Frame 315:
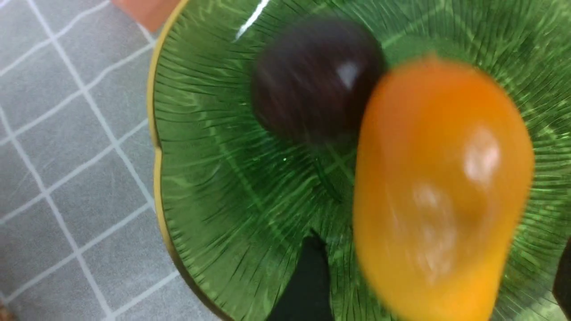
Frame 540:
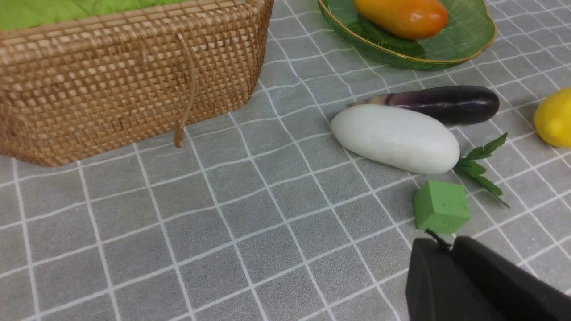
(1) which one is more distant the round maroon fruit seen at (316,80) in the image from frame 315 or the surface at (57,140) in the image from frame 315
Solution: the surface at (57,140) in the image from frame 315
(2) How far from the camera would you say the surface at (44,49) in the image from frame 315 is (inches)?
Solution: ~9.5 inches
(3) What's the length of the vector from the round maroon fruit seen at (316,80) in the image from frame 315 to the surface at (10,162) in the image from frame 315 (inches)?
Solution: ~7.2 inches
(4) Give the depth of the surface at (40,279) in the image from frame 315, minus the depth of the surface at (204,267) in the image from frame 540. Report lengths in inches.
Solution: -4.1 inches
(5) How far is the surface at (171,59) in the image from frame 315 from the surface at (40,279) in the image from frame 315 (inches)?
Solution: ~5.4 inches
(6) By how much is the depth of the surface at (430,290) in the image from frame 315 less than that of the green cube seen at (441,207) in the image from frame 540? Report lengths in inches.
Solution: 8.9 inches
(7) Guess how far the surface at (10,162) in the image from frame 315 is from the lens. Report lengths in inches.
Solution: ~9.0 inches
